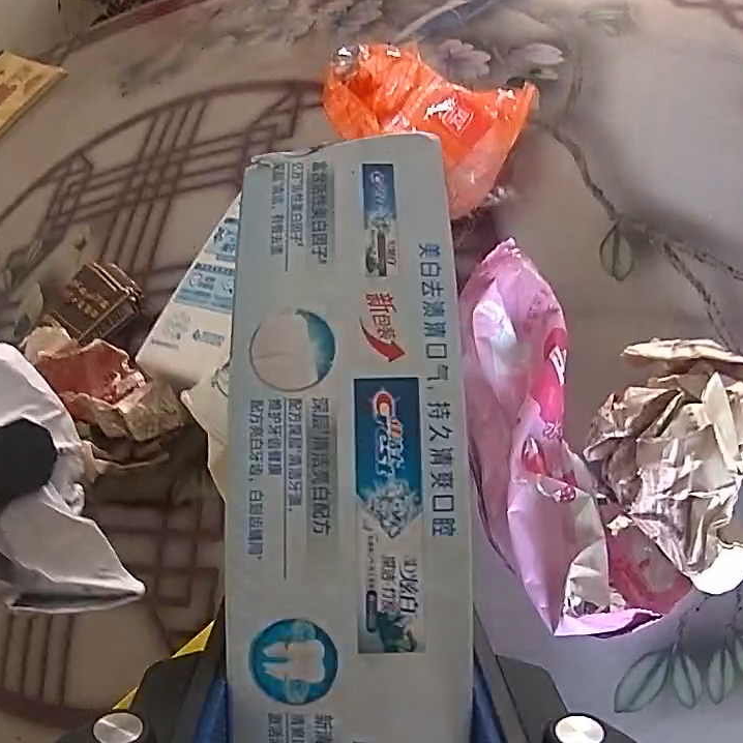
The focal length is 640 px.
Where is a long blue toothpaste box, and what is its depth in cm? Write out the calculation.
Pixel: (344, 504)
Edges: (224, 564), (470, 552)
Span in the image = √((470 - 224)² + (564 - 552)²) = 246 px
Real span ≈ 3.7 cm
Distance = focal length × real span / span in the image = 640 × 3.7 / 246 = 9.6 cm
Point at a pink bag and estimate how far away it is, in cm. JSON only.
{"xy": [525, 421], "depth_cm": 20.4}
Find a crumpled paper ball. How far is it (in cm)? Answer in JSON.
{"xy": [685, 442], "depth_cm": 16.5}
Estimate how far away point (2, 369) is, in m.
0.14
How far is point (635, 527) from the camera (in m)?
0.21
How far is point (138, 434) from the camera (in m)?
0.26
